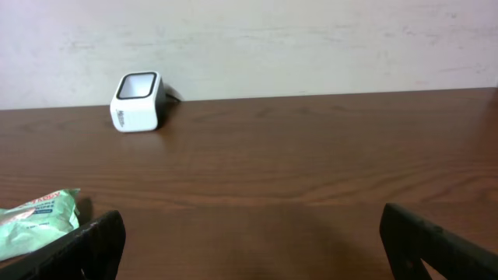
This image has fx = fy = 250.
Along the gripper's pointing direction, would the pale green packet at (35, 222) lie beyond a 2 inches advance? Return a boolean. true
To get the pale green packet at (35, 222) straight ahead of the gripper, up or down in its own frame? down
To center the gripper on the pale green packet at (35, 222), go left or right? left
